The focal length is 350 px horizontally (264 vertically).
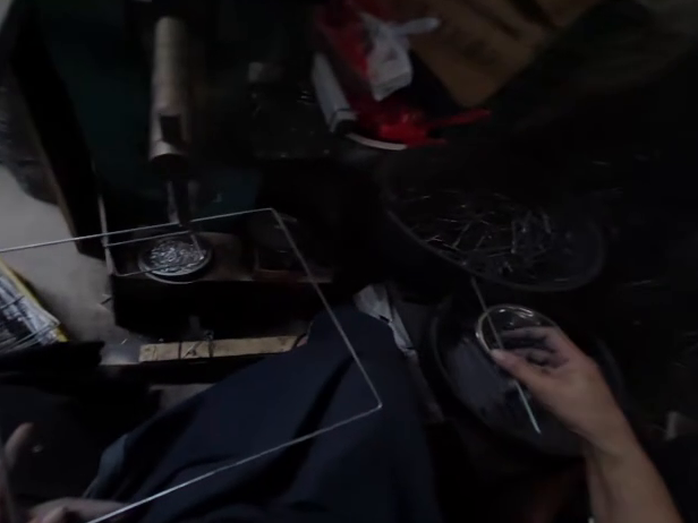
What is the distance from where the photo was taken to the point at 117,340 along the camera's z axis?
2.860ft

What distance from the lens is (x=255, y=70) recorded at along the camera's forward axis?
1.751 ft

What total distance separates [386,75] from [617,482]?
76.9 cm

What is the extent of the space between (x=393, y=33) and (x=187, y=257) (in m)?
0.699

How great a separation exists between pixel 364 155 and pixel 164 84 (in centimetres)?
60.8

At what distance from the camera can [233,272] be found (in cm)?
86.7

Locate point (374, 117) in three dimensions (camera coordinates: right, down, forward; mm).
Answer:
(49, -435, 850)

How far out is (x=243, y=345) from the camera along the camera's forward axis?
866 mm

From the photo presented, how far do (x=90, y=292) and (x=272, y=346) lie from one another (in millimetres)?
578

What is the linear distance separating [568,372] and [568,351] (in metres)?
0.026

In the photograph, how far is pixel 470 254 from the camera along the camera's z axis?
2.457 ft

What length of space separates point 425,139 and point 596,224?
0.440 m

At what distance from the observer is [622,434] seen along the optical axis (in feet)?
1.109

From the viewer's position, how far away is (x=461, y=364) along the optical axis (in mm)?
726

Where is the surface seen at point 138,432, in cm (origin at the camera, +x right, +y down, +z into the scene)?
(-26.9, 29.0, 40.6)

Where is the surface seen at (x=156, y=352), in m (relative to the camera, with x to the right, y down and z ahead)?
(-0.465, 0.291, 0.779)

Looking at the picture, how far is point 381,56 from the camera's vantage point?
64.3 cm

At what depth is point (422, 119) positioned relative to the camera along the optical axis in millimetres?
934
